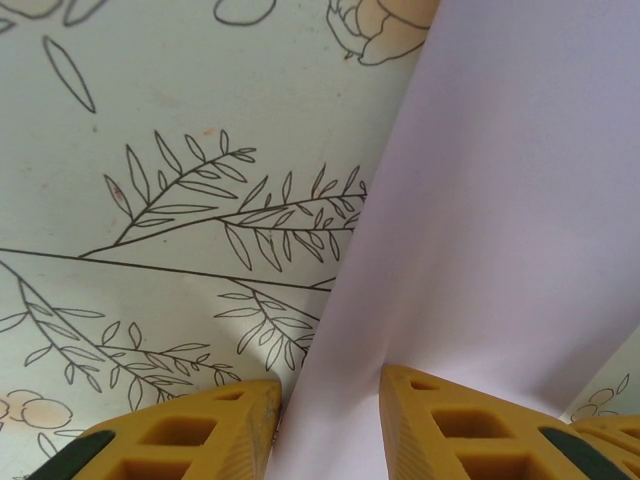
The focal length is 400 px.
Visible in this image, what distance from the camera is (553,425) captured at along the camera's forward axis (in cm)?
6.3

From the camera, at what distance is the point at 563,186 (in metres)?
0.077

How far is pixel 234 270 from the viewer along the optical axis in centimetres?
7.1

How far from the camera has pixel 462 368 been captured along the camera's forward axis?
0.325 feet

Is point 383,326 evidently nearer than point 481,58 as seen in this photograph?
No

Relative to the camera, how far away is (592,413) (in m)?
0.126

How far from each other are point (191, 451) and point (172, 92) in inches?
2.06

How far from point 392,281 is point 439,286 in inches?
0.46

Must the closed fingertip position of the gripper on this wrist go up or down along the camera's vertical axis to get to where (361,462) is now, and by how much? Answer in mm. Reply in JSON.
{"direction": "down", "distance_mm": 27}

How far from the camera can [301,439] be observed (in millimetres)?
98

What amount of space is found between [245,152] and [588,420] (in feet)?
0.364

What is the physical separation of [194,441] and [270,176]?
0.051 m

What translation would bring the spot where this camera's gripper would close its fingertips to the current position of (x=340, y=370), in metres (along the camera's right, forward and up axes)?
(0.004, -0.006, 0.006)

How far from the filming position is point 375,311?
0.081 meters

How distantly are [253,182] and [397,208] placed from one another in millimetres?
26

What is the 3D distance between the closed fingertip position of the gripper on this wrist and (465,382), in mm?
38

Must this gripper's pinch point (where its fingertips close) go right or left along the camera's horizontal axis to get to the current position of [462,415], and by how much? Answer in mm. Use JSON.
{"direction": "right", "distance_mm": 25}

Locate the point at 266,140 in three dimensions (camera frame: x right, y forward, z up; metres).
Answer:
(-0.008, 0.060, 0.015)

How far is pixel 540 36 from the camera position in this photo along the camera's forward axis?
6.1 cm

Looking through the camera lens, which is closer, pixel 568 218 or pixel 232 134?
pixel 232 134

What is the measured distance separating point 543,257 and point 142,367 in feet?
0.287

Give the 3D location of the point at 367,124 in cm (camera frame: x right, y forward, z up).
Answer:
(0.8, 6.2, 1.8)

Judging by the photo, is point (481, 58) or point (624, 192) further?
point (624, 192)

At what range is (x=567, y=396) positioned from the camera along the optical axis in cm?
11.8

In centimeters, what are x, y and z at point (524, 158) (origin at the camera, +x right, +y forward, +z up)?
(3.8, 7.1, 1.5)
